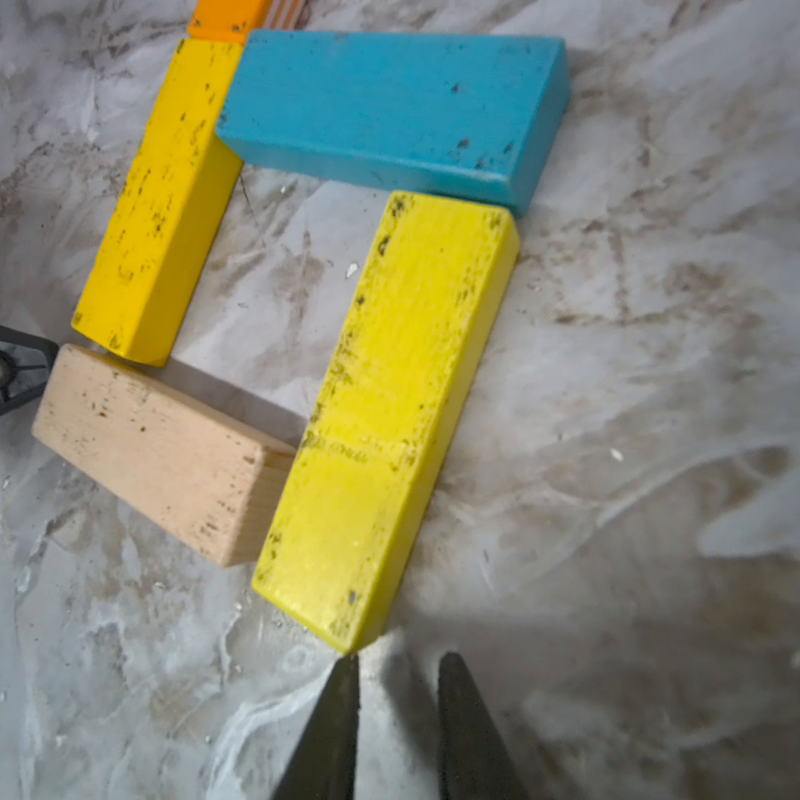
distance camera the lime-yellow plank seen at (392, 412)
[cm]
9.6 cm
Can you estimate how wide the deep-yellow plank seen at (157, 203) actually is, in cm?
3.1 cm
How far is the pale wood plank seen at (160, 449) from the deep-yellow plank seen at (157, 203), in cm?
6.8 cm
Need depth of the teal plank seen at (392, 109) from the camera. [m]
0.106 m
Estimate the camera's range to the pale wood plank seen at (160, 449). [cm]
12.2 cm
